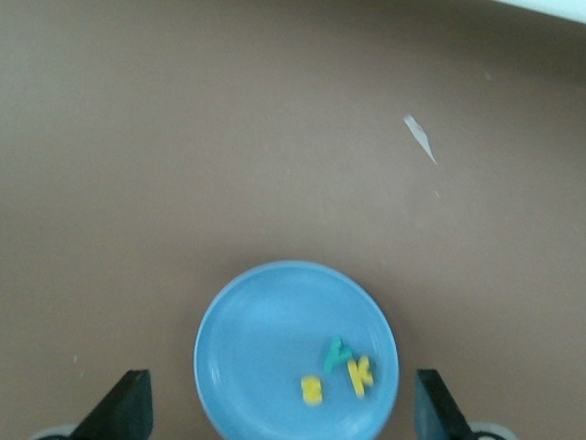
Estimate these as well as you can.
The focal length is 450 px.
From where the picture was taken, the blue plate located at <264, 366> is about 45.1 cm away.
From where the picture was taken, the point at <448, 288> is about 43.3 cm away.
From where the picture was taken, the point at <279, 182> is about 45.8 cm away.
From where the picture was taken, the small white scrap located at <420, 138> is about 43.7 cm away.
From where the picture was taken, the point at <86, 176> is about 48.9 cm away.
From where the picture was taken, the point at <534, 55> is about 42.1 cm away.
